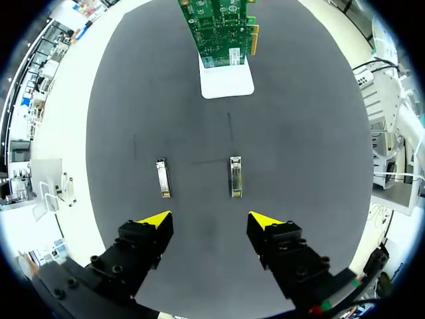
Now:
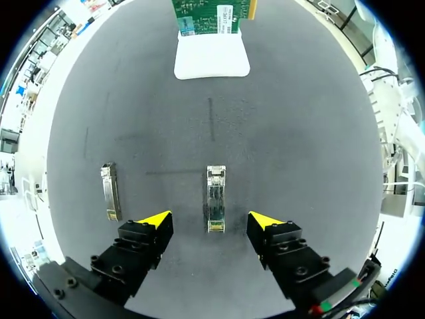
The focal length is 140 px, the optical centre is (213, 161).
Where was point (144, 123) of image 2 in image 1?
[185, 131]
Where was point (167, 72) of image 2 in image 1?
[196, 91]
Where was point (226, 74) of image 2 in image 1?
[238, 93]
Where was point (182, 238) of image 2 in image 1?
[215, 204]
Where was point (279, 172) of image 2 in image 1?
[275, 159]
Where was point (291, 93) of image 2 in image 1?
[284, 102]
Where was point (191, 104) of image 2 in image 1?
[216, 117]
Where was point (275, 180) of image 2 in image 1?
[273, 164]
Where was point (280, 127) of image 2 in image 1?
[275, 129]
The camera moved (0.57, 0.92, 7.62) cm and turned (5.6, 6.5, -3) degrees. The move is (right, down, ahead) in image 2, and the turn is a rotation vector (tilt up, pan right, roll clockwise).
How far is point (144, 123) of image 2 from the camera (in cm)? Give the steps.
In image 1: (185, 131)
Lens distortion: too large to triangulate
Depth by eye ≈ 12.4 cm
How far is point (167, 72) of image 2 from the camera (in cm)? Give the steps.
In image 1: (196, 91)
Lens distortion: too large to triangulate
Depth by eye ≈ 12.9 cm
